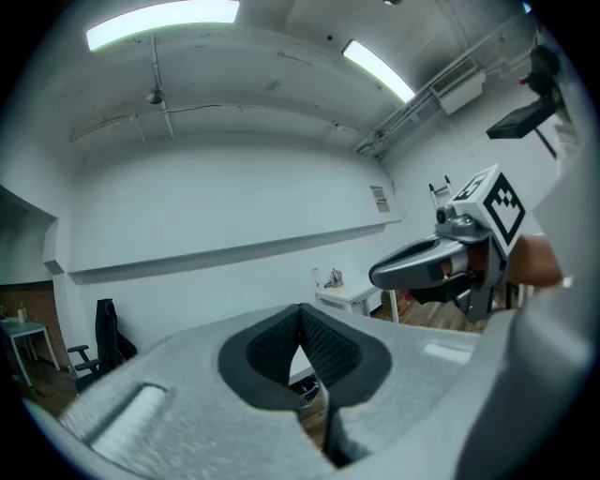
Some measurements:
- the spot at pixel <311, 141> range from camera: 92.7 in.
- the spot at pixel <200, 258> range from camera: 55.3 in.
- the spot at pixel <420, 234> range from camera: 105.2 in.
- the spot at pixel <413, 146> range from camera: 90.4 in.
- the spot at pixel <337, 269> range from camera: 80.4 in.
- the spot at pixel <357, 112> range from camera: 73.2 in.
